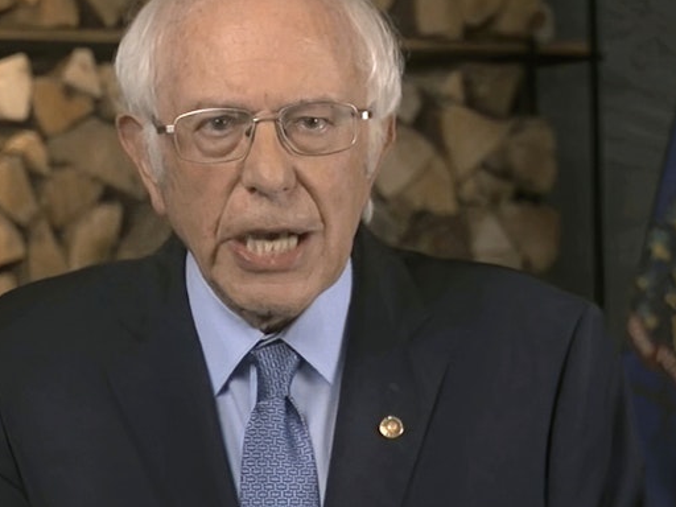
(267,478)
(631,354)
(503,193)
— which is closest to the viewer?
(267,478)

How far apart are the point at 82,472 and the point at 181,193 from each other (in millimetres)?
280

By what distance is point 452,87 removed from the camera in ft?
12.4

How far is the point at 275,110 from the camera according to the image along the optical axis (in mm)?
1744

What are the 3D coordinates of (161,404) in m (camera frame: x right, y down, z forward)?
(-0.17, 0.14, 1.82)

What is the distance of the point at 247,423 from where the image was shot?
1.83 metres

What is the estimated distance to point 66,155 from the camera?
330cm

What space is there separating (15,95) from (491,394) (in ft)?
5.14

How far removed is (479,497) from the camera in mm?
1794

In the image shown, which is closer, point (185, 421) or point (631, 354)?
point (185, 421)

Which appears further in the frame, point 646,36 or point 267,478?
point 646,36

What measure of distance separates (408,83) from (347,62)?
79.1 inches

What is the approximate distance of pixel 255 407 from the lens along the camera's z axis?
71.8 inches

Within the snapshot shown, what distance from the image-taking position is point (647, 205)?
3.90 metres

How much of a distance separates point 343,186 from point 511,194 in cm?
216

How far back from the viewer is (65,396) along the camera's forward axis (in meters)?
1.84

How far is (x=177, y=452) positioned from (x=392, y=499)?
0.68 ft

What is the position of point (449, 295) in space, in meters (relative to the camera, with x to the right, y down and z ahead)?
(0.11, 0.04, 1.93)

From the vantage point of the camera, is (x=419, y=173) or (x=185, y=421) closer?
(x=185, y=421)

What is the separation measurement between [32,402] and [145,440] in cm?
12

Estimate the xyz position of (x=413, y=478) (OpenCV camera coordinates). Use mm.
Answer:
(72, 212, 1801)

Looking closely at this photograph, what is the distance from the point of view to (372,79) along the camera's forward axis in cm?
179

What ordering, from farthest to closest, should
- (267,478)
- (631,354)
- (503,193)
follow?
1. (503,193)
2. (631,354)
3. (267,478)
